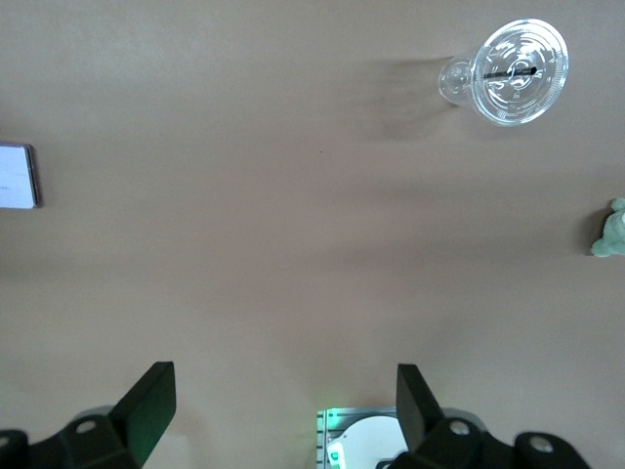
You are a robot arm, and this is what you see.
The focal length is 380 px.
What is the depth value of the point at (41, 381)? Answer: 63.3 cm.
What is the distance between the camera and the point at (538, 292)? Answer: 63.1 cm.
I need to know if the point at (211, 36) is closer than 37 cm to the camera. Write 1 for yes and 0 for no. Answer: 0
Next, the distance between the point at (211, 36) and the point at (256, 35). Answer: 5.6 cm.
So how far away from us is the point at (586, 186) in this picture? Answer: 57.0 cm.
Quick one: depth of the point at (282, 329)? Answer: 62.6 cm.
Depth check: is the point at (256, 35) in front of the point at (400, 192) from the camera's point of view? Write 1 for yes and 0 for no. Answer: 1
